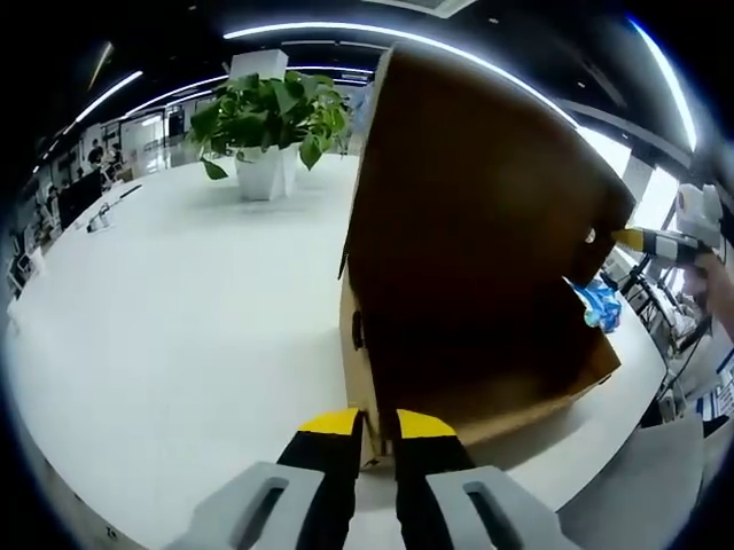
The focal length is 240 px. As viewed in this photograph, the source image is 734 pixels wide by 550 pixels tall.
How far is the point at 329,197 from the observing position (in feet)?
1.67

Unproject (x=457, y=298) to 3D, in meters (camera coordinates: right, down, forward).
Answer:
(0.079, -0.001, 0.234)

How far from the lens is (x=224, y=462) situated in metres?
0.13

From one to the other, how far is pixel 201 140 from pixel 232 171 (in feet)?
1.29

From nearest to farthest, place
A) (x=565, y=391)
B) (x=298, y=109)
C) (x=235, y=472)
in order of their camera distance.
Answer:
(x=235, y=472), (x=565, y=391), (x=298, y=109)

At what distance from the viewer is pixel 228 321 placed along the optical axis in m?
0.23

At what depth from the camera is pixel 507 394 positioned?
218 millimetres

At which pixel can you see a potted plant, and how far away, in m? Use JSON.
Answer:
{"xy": [268, 115], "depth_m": 0.290}

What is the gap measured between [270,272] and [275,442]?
0.708 feet

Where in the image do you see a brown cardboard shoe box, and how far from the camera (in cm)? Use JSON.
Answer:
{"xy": [516, 395], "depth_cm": 21.8}

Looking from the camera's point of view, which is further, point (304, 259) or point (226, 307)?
point (304, 259)

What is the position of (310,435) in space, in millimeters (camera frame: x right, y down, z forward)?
(-26, 53, 80)

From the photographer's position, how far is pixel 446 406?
0.20 metres

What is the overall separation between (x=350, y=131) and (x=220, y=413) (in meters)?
2.88

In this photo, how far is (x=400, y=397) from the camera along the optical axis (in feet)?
0.67

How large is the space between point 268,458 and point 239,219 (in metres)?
0.41

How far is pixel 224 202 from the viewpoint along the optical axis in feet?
1.43

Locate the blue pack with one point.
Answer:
(599, 304)

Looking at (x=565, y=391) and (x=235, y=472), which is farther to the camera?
(x=565, y=391)

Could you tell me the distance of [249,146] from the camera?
1.094 feet

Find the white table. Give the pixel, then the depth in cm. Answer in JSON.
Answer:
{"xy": [173, 332], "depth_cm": 19.9}
